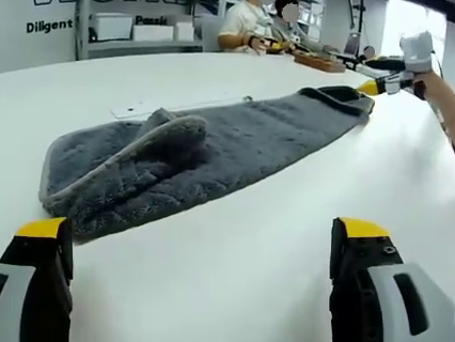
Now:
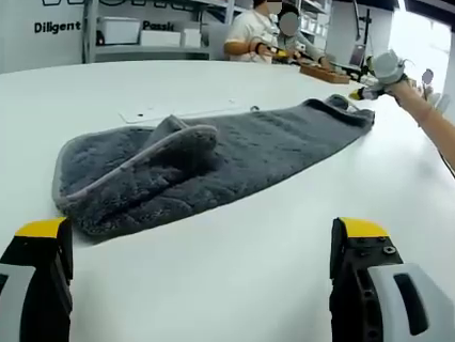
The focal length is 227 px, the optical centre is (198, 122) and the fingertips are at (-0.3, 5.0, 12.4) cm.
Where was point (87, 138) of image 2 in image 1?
[75, 135]
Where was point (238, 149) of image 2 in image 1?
[230, 140]
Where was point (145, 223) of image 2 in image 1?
[133, 221]
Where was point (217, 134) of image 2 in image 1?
[207, 125]
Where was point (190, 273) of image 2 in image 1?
[181, 271]
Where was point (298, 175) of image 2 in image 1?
[293, 166]
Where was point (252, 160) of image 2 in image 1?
[245, 152]
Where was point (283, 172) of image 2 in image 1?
[278, 163]
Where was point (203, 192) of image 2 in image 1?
[193, 187]
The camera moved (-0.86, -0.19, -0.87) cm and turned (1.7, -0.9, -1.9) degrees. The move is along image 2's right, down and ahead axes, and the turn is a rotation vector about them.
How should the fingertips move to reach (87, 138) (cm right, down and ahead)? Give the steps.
In image 1: (75, 135)
Lens distortion: too large to triangulate
Depth ≈ 27.0 cm
Right of the camera ≈ -14.6 cm
Down from the camera ≈ 2.1 cm
From the fingertips = (right, down, depth) − fingertips = (-14.6, 2.1, 27.0) − (-0.3, 5.0, 12.4) = (-14.3, -2.9, 14.6) cm
Between the fingers? no
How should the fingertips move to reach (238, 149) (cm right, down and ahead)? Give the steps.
In image 1: (230, 140)
Lens distortion: small
Without the rotation = (230, 140) rotated by (-1.7, 0.9, 1.9) degrees = (233, 148)
Shift in x = 233 − 238 = -5 px, too small to triangulate
Depth ≈ 29.7 cm
Right of the camera = (x − centre x) × depth ÷ focal length = (238 − 198) × 29.7 ÷ 227 = 5.2 cm
Down from the camera = (y − centre y) × depth ÷ focal length = (149 − 122) × 29.7 ÷ 227 = 3.5 cm
From the fingertips = (right, down, depth) − fingertips = (5.2, 3.5, 29.7) − (-0.3, 5.0, 12.4) = (5.5, -1.5, 17.3) cm
Between the fingers? no
